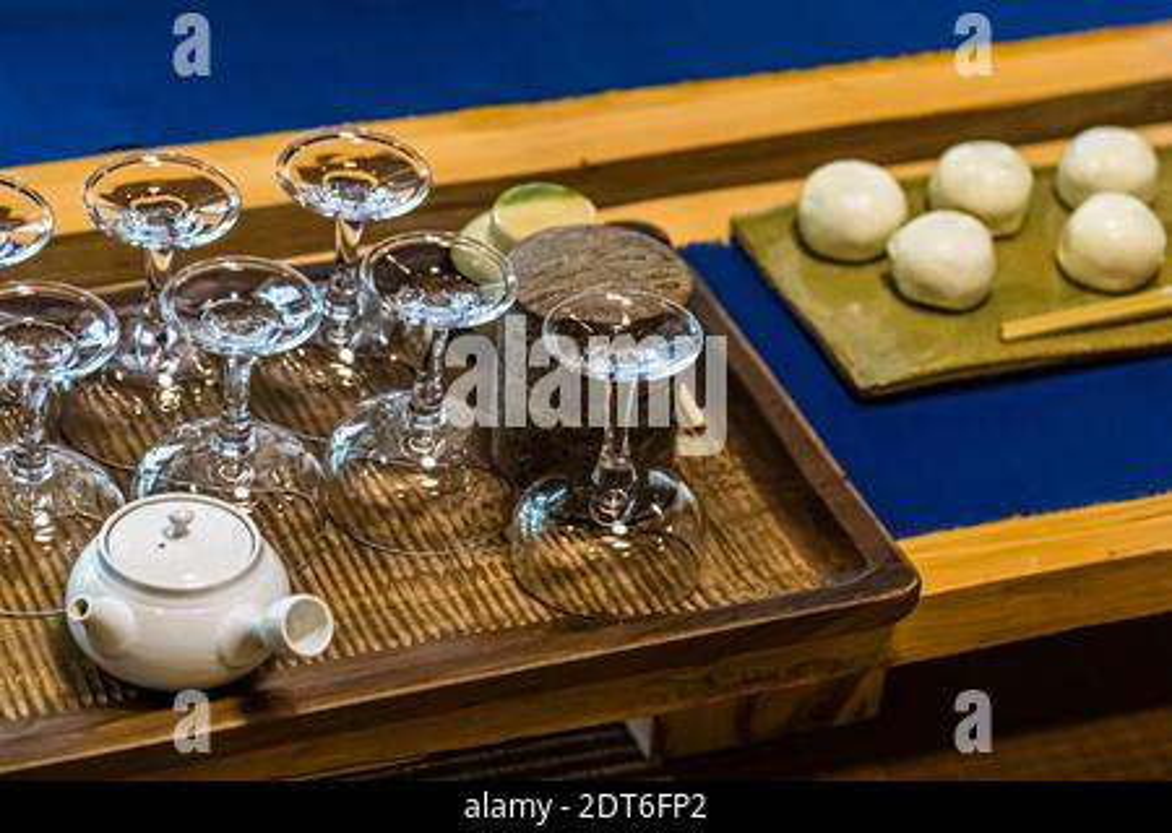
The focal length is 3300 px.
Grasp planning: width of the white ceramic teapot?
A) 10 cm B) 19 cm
A)
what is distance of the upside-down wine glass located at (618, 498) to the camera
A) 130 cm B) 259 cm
A)
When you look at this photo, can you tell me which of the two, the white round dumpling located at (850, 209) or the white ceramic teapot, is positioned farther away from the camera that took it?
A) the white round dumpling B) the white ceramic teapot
A)
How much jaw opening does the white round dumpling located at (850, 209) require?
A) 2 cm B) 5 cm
B)
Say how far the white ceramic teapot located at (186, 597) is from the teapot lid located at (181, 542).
3 cm.
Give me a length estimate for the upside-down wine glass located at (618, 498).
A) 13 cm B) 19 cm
A)
